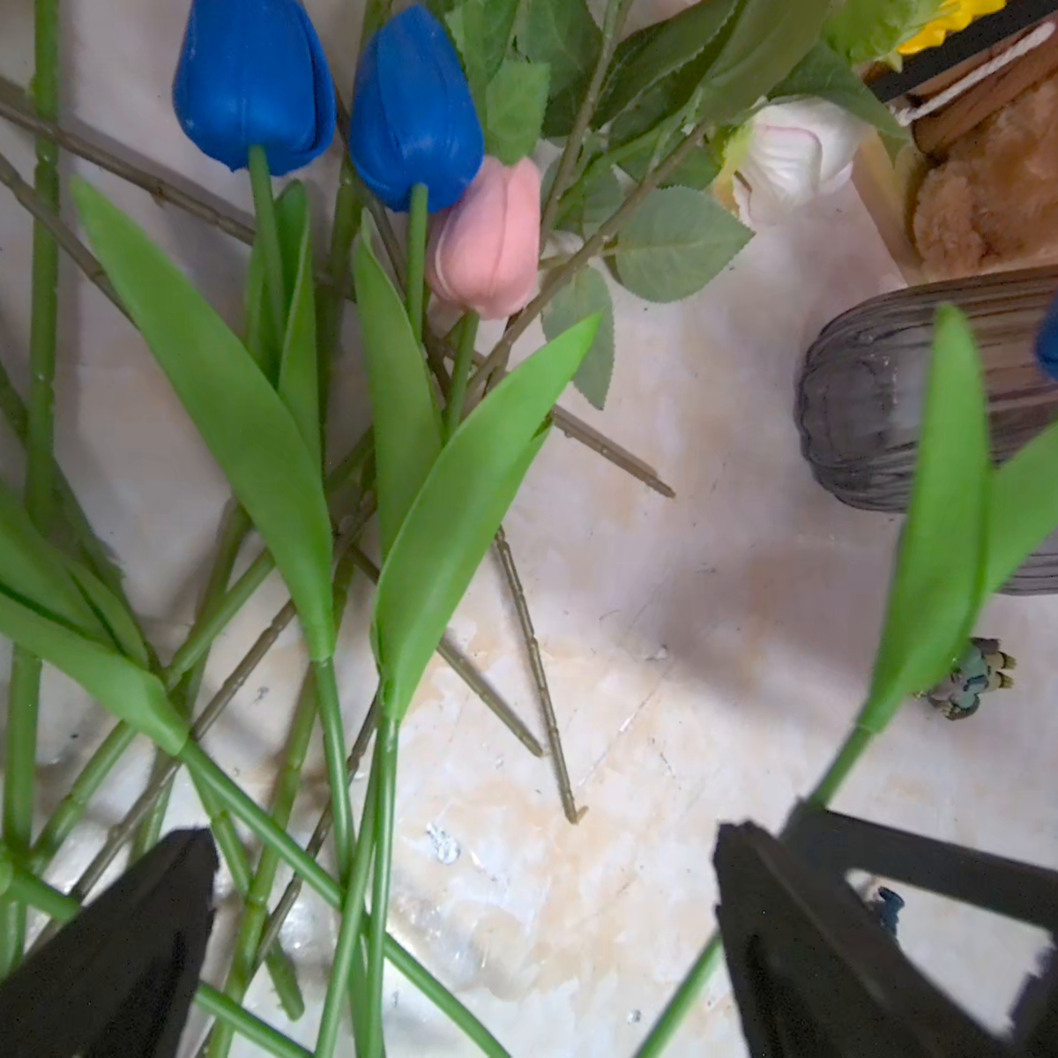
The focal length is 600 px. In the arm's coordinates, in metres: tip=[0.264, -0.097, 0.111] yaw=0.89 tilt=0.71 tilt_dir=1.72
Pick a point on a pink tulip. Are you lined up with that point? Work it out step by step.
Pink tulip: at (487, 239)
Spot straight below the gripper: (299, 710)
Offset right in the image ~ 0.040 m
Offset up in the image ~ 0.127 m
Image right, in the arm's axes = (cos(yaw), sin(yaw)) = (cos(0.89), sin(0.89)) = (0.629, 0.777)
Image up, in the arm's axes = (-sin(yaw), cos(yaw)) = (-0.777, 0.629)
Move = offset right * image right + offset up * image up = 0.040 * (0.629, 0.777) + 0.127 * (-0.777, 0.629) = (-0.074, 0.111) m
New position = tip + move = (0.264, -0.097) + (-0.074, 0.111) = (0.190, 0.014) m
Length of the move = sqrt((-0.074)**2 + 0.111**2) = 0.133 m
Lined up (within 0.02 m)? 0.133 >= 0.02, so no
